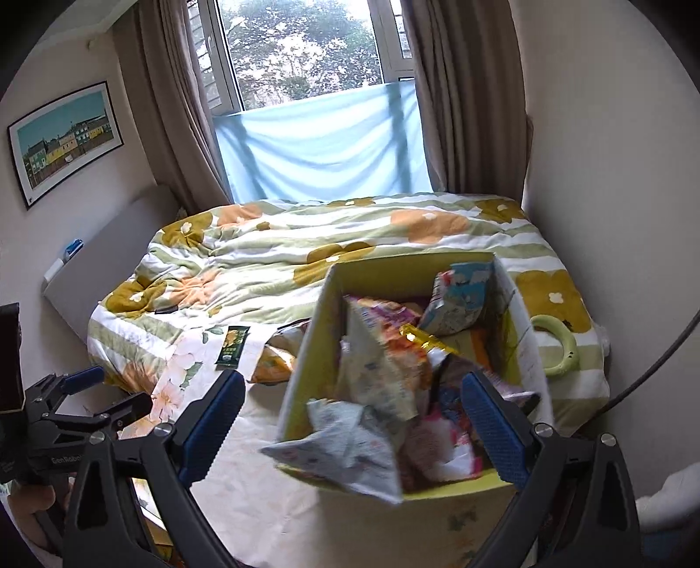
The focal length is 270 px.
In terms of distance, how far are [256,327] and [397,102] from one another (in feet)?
4.482

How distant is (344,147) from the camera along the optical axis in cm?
137.9

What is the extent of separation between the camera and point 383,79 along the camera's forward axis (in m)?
1.084

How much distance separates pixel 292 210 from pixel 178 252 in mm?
631

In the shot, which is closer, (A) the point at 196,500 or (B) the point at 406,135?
(A) the point at 196,500

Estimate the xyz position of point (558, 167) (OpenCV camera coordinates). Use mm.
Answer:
(873, -547, 767)

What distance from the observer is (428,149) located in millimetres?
1176

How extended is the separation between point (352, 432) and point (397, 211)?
989mm

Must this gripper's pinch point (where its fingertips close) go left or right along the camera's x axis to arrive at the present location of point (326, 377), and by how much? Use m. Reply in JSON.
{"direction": "left", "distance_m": 0.032}

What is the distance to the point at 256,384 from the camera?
0.415 metres

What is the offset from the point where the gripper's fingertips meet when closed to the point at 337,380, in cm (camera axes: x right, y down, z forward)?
(-2.0, 7.7, 22.7)

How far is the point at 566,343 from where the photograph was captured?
0.501 metres

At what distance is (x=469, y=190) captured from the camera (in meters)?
1.304

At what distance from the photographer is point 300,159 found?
145.0cm

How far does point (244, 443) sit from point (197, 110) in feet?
5.364

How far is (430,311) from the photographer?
0.337 m

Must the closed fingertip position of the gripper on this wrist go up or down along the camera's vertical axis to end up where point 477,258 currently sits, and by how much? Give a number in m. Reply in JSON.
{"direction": "up", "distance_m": 0.095}

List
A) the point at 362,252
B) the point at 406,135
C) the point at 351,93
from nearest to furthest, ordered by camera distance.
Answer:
the point at 362,252
the point at 351,93
the point at 406,135

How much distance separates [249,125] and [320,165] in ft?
1.730

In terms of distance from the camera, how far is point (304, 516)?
0.813 ft

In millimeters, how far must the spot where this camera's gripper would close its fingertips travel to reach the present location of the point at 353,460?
92

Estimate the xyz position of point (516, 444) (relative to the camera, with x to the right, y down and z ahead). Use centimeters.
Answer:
(5.1, 4.6, 6.2)

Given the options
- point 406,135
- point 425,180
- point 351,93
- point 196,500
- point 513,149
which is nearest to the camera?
point 196,500

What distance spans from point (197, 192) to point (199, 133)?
39.1 cm

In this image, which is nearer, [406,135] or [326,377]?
[326,377]

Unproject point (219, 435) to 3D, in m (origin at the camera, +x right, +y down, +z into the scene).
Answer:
(-0.049, 0.052, 0.082)
